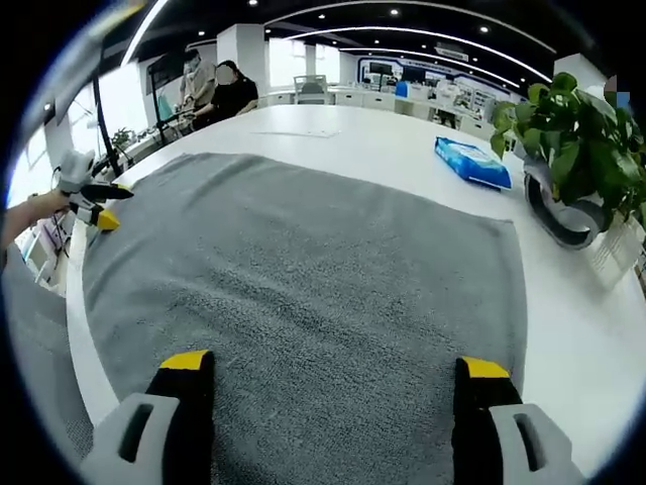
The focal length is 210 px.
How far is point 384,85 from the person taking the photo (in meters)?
3.862

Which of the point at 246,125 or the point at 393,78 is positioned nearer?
the point at 246,125

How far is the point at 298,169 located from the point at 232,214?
12.0 cm

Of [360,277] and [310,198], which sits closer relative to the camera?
[360,277]

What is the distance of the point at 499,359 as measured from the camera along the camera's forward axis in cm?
7.7

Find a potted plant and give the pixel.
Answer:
(569,131)

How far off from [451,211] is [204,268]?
21.4cm

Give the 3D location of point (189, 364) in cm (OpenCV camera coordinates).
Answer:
(-5.9, 4.5, 6.6)

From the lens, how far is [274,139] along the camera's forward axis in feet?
1.343

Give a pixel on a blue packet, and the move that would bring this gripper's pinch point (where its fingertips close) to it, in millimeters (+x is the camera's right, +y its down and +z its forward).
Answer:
(471, 163), offset (217, -207, 139)

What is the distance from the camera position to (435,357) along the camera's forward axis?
8.3cm

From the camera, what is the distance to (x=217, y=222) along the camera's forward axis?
194 mm

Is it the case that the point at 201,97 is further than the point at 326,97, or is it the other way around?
the point at 326,97

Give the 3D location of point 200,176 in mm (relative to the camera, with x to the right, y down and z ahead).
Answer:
(-214, -131, 281)

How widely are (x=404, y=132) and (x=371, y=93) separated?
216.6cm

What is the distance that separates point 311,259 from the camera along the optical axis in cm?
12.5

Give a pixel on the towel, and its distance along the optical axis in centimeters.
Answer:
[303, 283], 11.3 centimeters

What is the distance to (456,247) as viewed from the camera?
0.435 ft

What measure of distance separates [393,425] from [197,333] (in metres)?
0.104

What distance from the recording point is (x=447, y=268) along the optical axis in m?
0.120
